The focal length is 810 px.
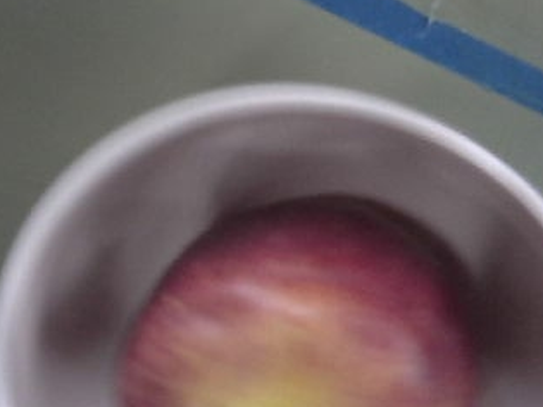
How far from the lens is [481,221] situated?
205 millimetres

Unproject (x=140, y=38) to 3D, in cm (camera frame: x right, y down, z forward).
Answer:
(-3.1, -3.9, 19.4)

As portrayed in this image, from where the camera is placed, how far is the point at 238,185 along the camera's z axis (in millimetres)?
200

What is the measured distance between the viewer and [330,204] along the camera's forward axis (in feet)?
0.668

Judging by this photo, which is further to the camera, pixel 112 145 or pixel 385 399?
pixel 112 145

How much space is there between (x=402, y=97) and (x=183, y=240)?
66mm

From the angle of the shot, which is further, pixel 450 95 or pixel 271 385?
pixel 450 95

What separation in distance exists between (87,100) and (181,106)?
2.3cm

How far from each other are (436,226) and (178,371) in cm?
7.9

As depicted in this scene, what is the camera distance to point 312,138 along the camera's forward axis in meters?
0.198

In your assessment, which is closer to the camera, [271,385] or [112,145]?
[271,385]

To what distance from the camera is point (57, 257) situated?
196 mm

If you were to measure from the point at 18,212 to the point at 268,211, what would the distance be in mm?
63

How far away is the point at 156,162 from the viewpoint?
19.6 cm

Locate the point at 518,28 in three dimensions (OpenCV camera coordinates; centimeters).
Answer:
(6.2, -4.4, 20.5)

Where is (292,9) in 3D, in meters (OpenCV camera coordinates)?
(0.005, -0.047, 0.197)

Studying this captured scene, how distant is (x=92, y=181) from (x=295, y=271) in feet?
0.199

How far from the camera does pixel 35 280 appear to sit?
0.641 feet

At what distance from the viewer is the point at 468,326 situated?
0.663 ft

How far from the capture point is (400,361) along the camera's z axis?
0.163 meters

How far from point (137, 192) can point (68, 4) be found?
46mm
